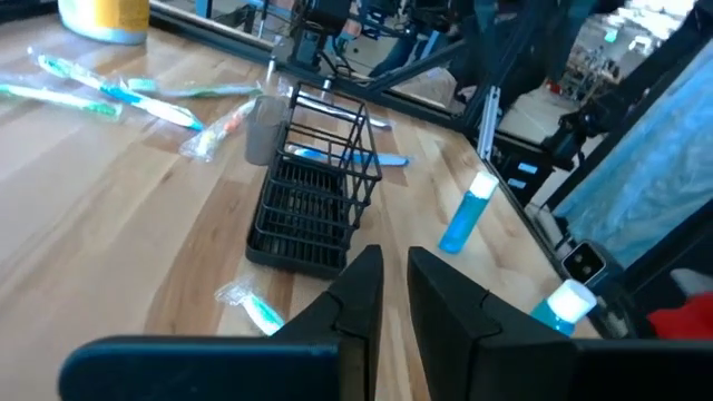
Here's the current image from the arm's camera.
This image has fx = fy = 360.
Suppose the small blue bottle at pixel 484,185 is slid to the left in the camera's view while the gripper stays still. Relative to the gripper, is the small blue bottle at pixel 484,185 moving away from it or toward it?
Answer:
toward it
When listing objects in order starting from the image's right edge, does the small blue bottle at pixel 484,185 come before or after the gripper?
Answer:
before
From the middle of the image, which direction, left or right, should a sideways sweep go so that it reaches the border having never met the white cap at pixel 573,300?
Answer:
left
If a radar at the camera scanned the scene, which of the white cap at pixel 573,300 or the small blue bottle at pixel 484,185 would give the shorter echo delay?
Answer:
the white cap
Rotate this image 180 degrees: would the small blue bottle at pixel 484,185 then appear lower than the white cap at pixel 573,300?
Answer:
yes
